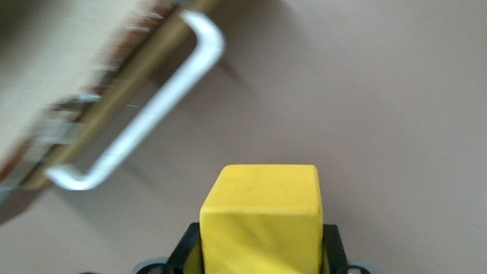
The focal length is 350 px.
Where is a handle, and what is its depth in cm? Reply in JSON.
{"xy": [153, 117], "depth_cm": 23.2}
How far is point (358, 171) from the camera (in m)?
0.40
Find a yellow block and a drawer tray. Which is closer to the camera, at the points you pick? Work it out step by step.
Yellow block: at (261, 237), depth ≈ 13.9 cm
Drawer tray: at (81, 8), depth ≈ 27.4 cm
Comparison: 13.9 < 27.4
Answer: yellow block
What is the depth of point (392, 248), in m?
0.41
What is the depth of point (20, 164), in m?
0.24
